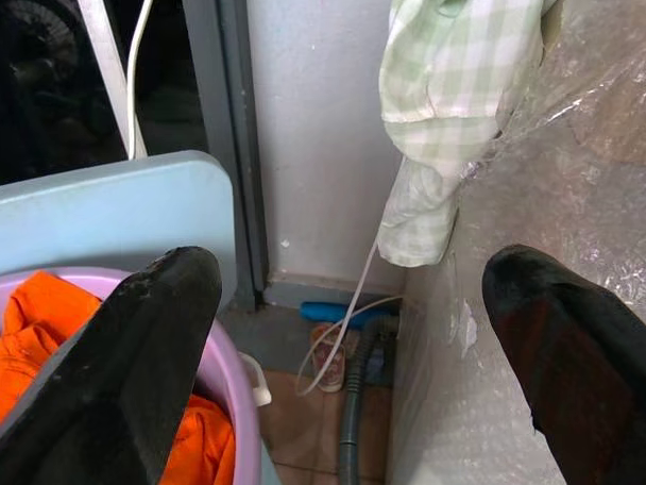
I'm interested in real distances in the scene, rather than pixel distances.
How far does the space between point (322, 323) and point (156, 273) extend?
918mm

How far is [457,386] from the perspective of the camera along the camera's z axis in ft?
1.004

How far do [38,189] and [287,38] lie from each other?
479 mm

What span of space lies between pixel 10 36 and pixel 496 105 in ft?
3.534

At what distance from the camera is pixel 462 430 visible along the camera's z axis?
301 mm

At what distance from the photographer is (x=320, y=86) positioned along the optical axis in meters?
0.733

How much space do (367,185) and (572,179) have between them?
665 mm

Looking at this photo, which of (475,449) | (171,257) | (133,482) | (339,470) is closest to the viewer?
(133,482)

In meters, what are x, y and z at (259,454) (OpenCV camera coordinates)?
(-0.038, 0.127, 0.257)

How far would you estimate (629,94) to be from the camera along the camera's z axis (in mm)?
148

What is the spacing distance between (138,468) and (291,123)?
0.761 meters

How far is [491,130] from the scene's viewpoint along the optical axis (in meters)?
0.246

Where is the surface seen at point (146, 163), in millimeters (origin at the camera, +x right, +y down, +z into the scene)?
(-155, -70, 383)

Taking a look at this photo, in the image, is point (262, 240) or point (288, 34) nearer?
point (288, 34)

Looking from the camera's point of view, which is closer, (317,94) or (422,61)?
(422,61)

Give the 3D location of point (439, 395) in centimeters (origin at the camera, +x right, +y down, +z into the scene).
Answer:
(9.4, 12.4, 34.8)

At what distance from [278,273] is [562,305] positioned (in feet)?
3.072

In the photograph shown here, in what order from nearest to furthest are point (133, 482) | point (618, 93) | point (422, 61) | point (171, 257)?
1. point (133, 482)
2. point (171, 257)
3. point (618, 93)
4. point (422, 61)

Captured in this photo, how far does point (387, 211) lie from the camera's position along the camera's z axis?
42.0 cm

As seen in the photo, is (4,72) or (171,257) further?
(4,72)

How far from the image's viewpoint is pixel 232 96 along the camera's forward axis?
0.722 m

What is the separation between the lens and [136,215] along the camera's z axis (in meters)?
0.394

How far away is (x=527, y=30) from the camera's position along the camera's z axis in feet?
0.671
